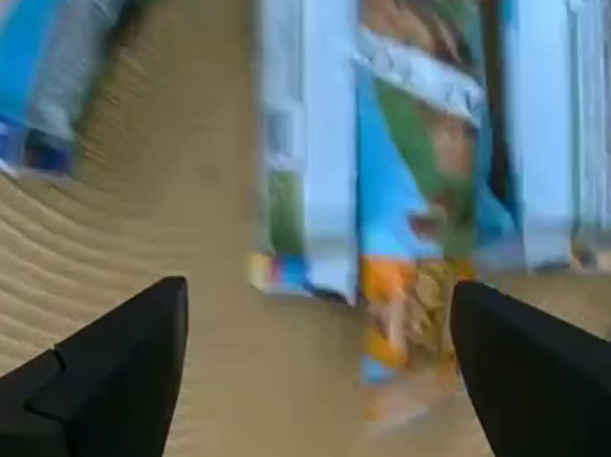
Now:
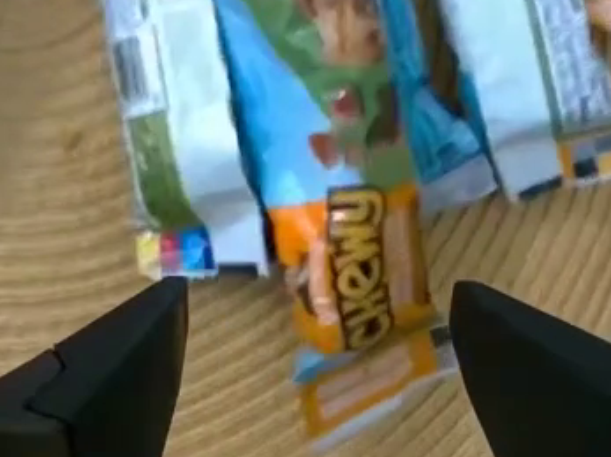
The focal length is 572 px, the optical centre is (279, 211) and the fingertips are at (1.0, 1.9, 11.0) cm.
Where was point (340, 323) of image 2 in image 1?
[407, 350]
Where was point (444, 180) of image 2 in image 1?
[485, 249]
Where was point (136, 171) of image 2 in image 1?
[268, 209]
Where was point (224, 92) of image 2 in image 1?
[350, 167]
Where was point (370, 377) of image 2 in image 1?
[411, 388]
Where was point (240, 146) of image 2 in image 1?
[353, 208]
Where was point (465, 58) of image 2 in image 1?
[519, 162]
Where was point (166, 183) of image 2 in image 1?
[291, 223]
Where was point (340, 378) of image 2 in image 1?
[394, 388]
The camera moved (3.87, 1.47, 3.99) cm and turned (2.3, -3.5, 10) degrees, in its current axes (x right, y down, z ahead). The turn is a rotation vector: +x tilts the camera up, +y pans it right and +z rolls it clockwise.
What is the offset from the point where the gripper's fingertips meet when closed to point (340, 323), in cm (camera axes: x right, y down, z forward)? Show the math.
Same point in image 1: (407, 350)
Lens distortion: small
With the camera's turn undone = (407, 350) rotated by (-2.3, 3.5, -10) degrees = (471, 349)
Disparity in x = 471 - 340 = 131 px
Pixels from centre = 471 - 279 = 192 px
Depth = (focal length × move right - pixels from centre × move ahead) / disparity = (572 × 3.87 - 192 × 3.99) / 131 = (2213.64 - 766.08) / 131 = 1447.56 / 131 = 11.1 cm
Right of the camera = (x - centre x) × depth / focal length = (340 - 279) × 11.1 / 572 = 1.2 cm
Down from the camera = (y - centre y) × depth / focal length = (323 - 211) × 11.1 / 572 = 2.2 cm
Offset = (right, down, depth) - fingertips = (1.2, 2.2, 11.1) - (1.0, 1.9, 11.0) = (0.2, 0.3, 0.1) cm
Would the fingertips close on that exact spot? yes
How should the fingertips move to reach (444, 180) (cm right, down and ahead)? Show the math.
Same point in image 1: (485, 249)
Lens distortion: small
With the camera's turn undone = (485, 249) rotated by (-2.3, 3.5, -10) degrees = (531, 233)
Disparity in x = 531 - 444 = 87 px
Pixels from centre = 531 - 279 = 252 px
Depth = (focal length × move right - pixels from centre × move ahead) / disparity = (572 × 3.87 - 252 × 3.99) / 87 = (2213.64 - 1005.48) / 87 = 1208.16 / 87 = 13.9 cm
Right of the camera = (x - centre x) × depth / focal length = (444 - 279) × 13.9 / 572 = 4.0 cm
Down from the camera = (y - centre y) × depth / focal length = (180 - 211) × 13.9 / 572 = -0.8 cm
Offset = (right, down, depth) - fingertips = (4.0, -0.8, 13.9) - (1.0, 1.9, 11.0) = (3.0, -2.7, 2.9) cm
Would the fingertips close on that exact spot? no
